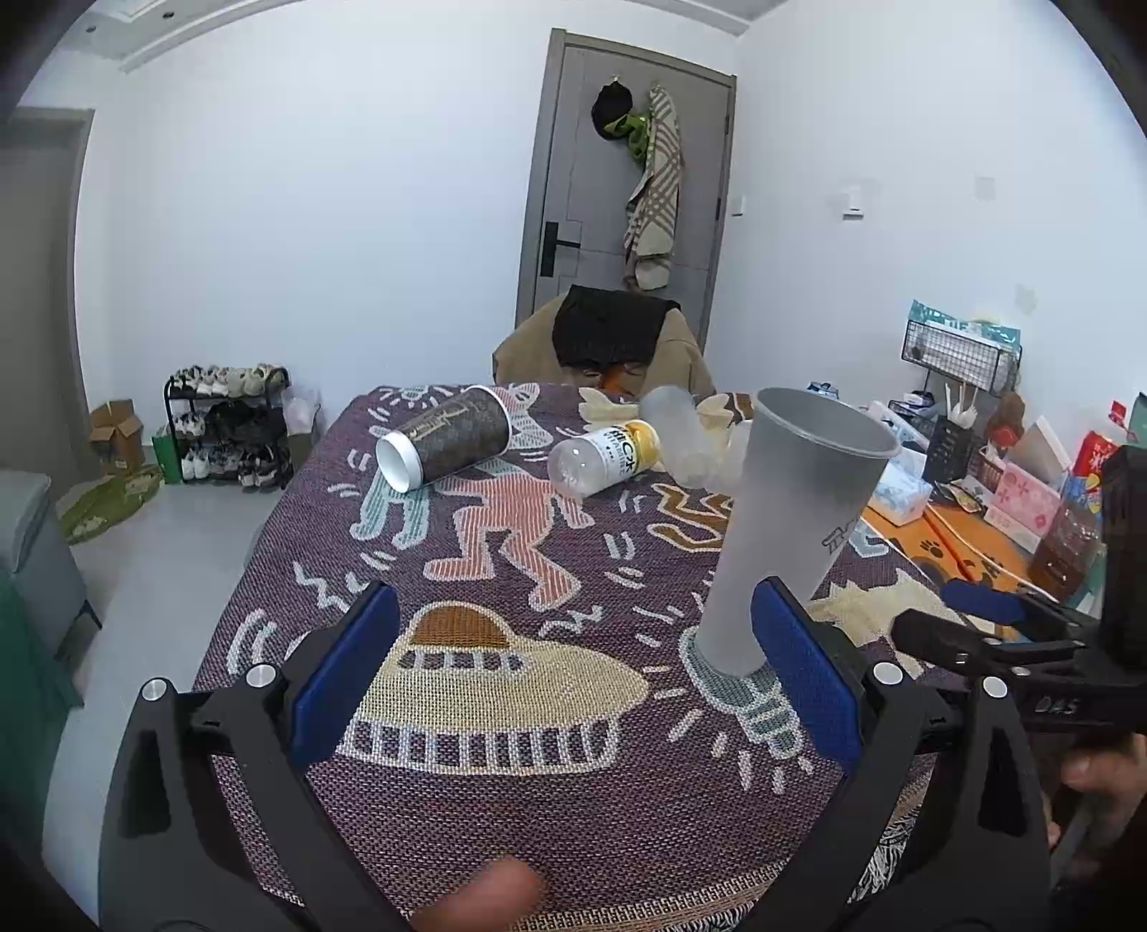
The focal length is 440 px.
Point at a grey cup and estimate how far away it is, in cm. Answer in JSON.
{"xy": [789, 524], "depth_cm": 19.7}
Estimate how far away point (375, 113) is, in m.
1.258
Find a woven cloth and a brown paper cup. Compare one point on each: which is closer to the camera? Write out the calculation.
Woven cloth: pixel (502, 811), depth ≈ 17.0 cm
Brown paper cup: pixel (449, 438), depth ≈ 43.7 cm
Comparison: 17.0 < 43.7
Closer: woven cloth
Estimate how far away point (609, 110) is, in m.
1.413
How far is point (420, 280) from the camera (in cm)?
164.9
